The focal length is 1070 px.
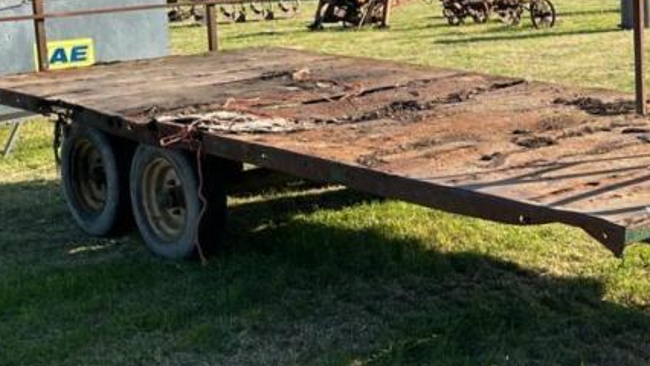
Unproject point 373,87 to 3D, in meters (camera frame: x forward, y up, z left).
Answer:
(6.04, 0.54, -0.27)

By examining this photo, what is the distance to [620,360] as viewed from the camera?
400 centimetres

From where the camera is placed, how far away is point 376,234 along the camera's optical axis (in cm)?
590

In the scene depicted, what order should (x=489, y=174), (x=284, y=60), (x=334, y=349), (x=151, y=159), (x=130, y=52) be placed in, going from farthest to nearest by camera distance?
1. (x=130, y=52)
2. (x=284, y=60)
3. (x=151, y=159)
4. (x=334, y=349)
5. (x=489, y=174)

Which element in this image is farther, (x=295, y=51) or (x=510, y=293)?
(x=295, y=51)

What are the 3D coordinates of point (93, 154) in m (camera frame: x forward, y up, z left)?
(6.56, 0.18, 1.33)

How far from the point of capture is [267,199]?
6766mm

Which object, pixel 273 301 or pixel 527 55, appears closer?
pixel 273 301

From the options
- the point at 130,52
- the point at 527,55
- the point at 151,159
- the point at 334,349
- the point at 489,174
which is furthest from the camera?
the point at 527,55

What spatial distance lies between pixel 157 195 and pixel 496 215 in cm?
286

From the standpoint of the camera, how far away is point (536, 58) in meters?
13.5

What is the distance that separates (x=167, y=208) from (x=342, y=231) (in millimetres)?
945

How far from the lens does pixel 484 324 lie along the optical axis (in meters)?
4.47

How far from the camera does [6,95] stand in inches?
261

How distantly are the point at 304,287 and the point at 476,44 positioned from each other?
1123 cm

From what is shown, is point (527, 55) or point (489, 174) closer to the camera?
point (489, 174)

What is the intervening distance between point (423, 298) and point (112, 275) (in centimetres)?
165

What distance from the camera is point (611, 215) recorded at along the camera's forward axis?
3.09 metres

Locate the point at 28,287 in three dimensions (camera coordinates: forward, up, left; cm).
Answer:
(553, -49, 141)

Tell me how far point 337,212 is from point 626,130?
7.78ft

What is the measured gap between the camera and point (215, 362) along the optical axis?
438 cm

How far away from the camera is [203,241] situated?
5.50m

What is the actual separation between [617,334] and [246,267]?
6.60ft
